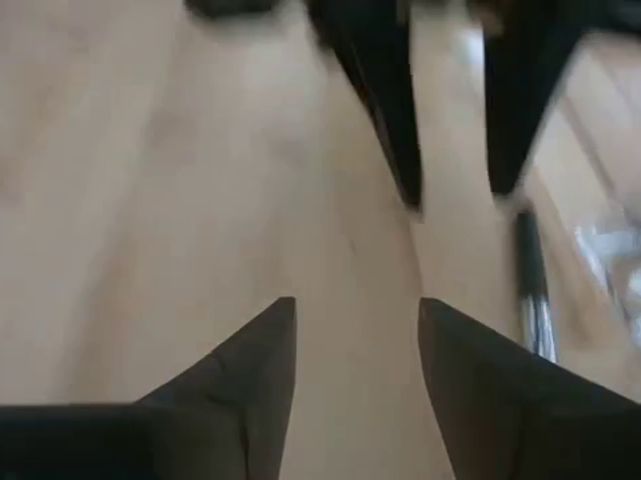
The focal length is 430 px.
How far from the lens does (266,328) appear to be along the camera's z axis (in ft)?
0.274

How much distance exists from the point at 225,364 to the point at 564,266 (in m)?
0.216

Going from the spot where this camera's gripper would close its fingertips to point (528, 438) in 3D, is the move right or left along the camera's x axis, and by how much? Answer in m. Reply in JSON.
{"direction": "right", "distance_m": 0.019}

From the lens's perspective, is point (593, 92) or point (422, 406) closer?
point (422, 406)

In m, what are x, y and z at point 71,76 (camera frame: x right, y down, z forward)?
(-0.141, -0.092, 0.243)

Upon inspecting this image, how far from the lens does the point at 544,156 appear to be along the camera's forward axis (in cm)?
28.2

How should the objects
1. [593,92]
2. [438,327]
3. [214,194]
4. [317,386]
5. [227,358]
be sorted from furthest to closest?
[593,92] → [214,194] → [317,386] → [438,327] → [227,358]

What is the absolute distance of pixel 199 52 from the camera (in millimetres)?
279

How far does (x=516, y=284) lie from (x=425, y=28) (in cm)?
24.6

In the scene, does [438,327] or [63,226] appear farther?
[63,226]

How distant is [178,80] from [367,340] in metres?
0.190

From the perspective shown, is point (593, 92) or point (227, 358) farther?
point (593, 92)

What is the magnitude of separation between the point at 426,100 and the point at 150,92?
0.177 meters

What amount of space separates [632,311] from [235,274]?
200 mm

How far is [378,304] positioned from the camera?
192 mm

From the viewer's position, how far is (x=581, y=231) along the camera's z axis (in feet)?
0.808

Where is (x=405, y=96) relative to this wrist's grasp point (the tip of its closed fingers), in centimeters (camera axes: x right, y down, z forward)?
(1.7, -6.6, 3.3)

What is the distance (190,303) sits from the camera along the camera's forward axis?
175mm

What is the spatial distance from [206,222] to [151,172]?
4.1 cm

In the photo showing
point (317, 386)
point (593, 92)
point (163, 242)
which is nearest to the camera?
point (317, 386)

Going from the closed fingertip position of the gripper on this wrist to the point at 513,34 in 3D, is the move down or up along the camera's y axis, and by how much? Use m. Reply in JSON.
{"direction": "up", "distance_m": 0.091}

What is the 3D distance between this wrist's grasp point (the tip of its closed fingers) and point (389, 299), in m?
0.089

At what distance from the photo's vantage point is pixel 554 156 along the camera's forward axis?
28.4cm

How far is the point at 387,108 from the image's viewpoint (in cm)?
14.2

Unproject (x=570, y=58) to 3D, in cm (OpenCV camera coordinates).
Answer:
(8.1, -5.9, 13.8)

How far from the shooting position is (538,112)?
0.485ft

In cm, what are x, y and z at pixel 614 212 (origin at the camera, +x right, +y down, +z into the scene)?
(18.0, -1.7, 26.2)
